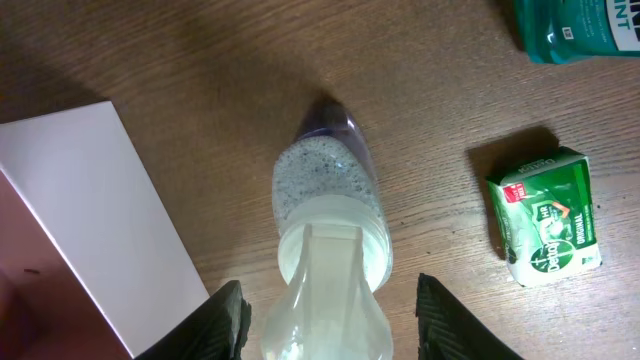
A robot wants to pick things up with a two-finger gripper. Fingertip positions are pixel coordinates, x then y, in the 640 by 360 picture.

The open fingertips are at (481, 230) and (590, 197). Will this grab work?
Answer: Yes

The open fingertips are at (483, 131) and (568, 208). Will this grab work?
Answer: No

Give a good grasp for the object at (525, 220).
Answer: [[468, 221], [600, 191]]

